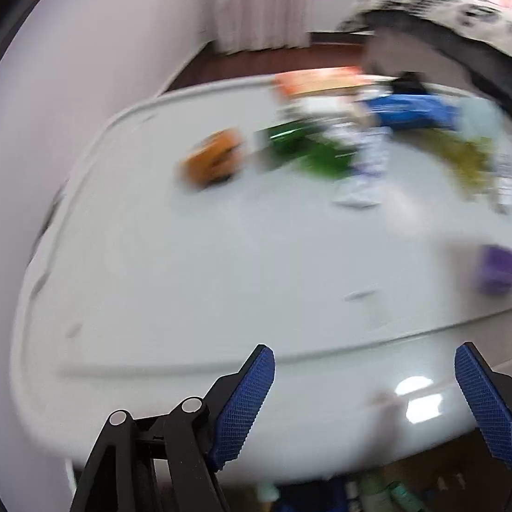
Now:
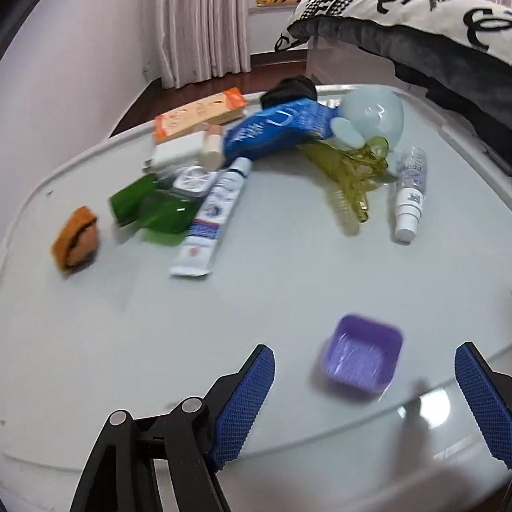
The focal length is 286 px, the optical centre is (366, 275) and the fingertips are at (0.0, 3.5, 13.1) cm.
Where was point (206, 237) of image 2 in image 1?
[373, 178]
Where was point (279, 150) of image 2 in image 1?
[411, 128]
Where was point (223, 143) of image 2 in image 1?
[367, 111]
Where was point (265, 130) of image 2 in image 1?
[405, 111]
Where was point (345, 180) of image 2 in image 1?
[464, 163]
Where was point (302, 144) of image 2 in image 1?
[430, 129]
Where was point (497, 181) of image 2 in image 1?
out of view
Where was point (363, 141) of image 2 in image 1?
[479, 139]
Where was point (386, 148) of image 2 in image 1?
[490, 146]
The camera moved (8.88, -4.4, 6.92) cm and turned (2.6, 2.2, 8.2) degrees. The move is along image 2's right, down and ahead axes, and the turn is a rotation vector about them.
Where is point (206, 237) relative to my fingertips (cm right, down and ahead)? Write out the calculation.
In image 1: (373, 178)
Lens distortion: too large to triangulate
Depth: about 16.5 cm
Right of the camera: about -10.5 cm
Down from the camera: about -2.5 cm
From the fingertips = (right, down, depth) - fingertips = (-10.5, -2.5, 16.5) - (0.0, 3.5, 13.1) = (-10.5, -6.0, 3.4) cm
Would the fingertips close on that exact spot? no
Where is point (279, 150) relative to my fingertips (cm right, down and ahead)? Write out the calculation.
In image 1: (411, 128)
Lens distortion: too large to triangulate
Depth: about 24.0 cm
Right of the camera: about -8.1 cm
Down from the camera: about -11.6 cm
From the fingertips = (right, down, depth) - fingertips = (-8.1, -11.6, 24.0) - (0.0, 3.5, 13.1) = (-8.1, -15.1, 10.9) cm
Would the fingertips close on that exact spot? no
